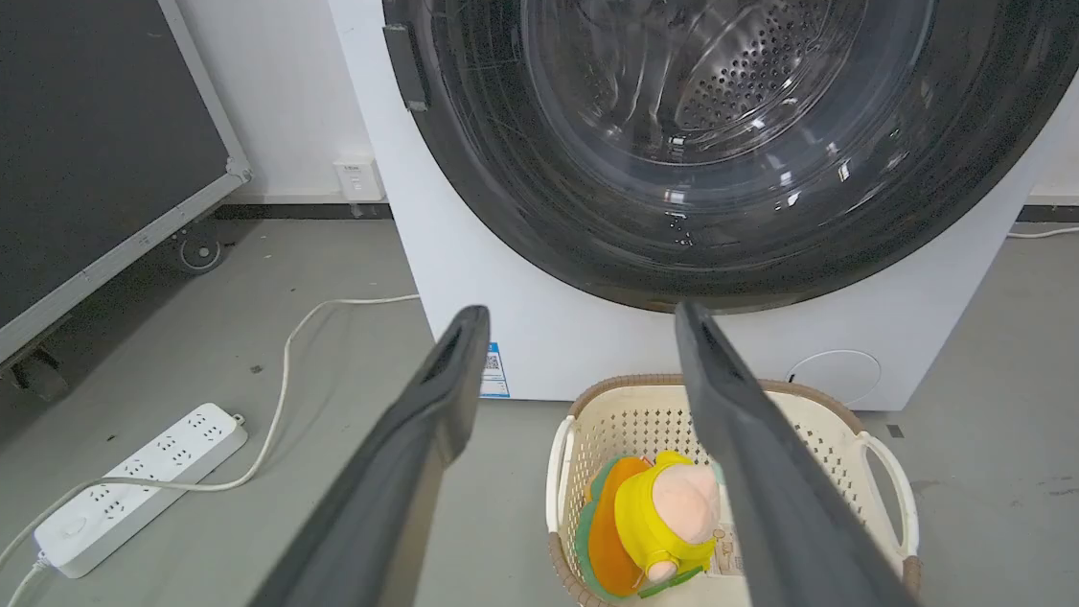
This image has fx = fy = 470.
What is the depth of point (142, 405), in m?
0.721
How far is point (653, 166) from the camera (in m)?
0.456
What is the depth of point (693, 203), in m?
0.450
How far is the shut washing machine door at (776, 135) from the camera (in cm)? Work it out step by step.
Physical span ≈ 47.1 cm
Edge pixels: (422, 135), (1037, 135)
Apparent span = 1037 - 422 = 615 px
Depth = focal length × physical span / apparent span = 470 × 47.1 / 615 = 36.0 cm
